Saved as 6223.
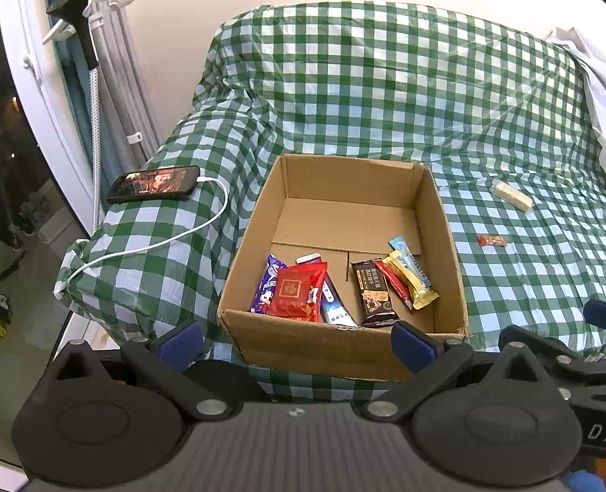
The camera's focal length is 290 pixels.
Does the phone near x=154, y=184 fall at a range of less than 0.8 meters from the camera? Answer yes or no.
Yes

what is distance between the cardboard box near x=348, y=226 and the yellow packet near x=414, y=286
0.187 meters

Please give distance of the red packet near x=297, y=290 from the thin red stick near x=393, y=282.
0.144 meters

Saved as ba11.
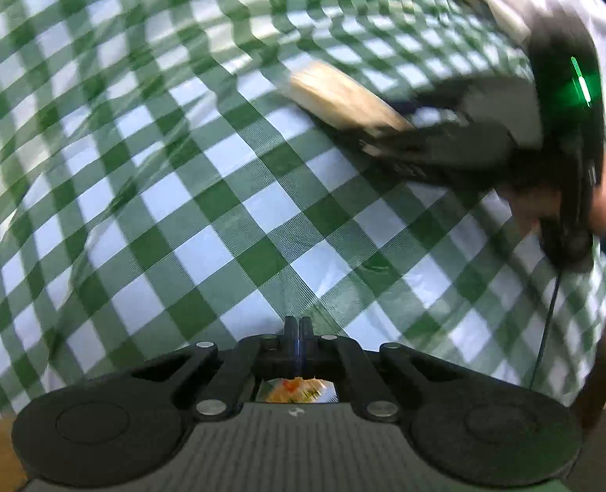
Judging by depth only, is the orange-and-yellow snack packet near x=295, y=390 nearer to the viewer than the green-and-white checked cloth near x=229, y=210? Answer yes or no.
Yes

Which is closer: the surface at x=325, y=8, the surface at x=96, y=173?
The surface at x=96, y=173

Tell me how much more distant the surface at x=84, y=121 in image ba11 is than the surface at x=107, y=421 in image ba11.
0.152 meters

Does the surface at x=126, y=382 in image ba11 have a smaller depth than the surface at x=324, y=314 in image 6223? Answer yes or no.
Yes

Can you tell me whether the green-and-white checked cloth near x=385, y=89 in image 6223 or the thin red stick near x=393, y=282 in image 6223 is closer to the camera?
The thin red stick

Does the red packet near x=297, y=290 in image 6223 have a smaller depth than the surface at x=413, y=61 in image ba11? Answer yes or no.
No

